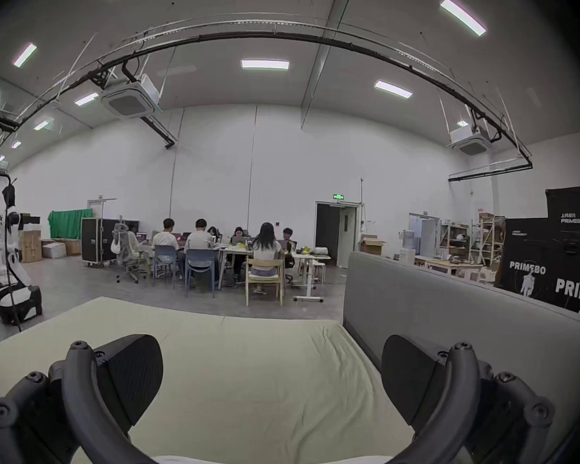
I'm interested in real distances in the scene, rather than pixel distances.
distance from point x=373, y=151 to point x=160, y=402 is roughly 7.97 m
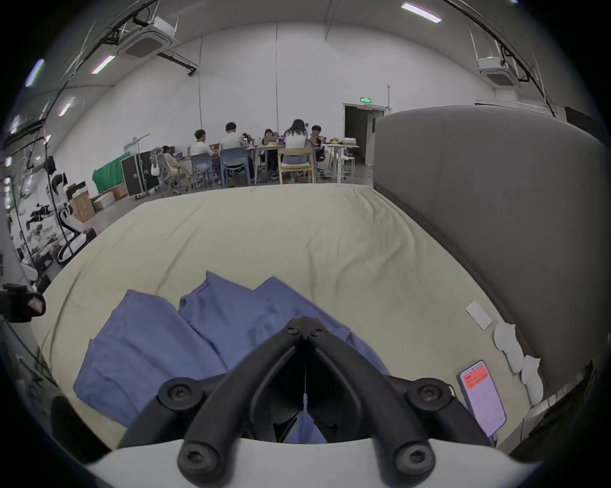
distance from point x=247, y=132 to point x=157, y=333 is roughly 6.16 m
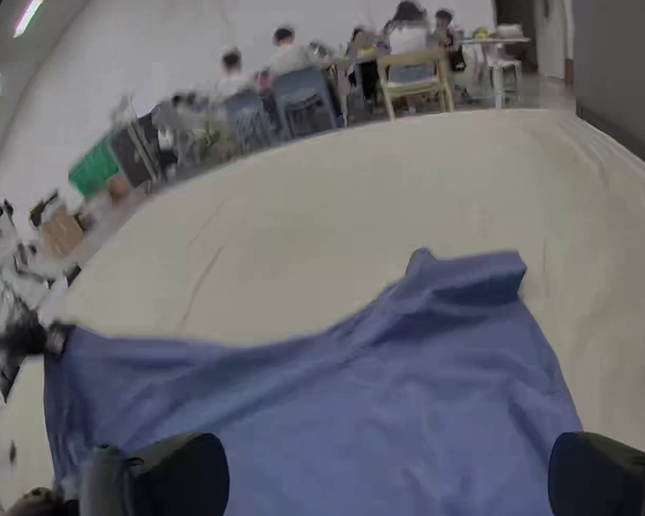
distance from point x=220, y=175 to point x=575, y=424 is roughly 1.15 m
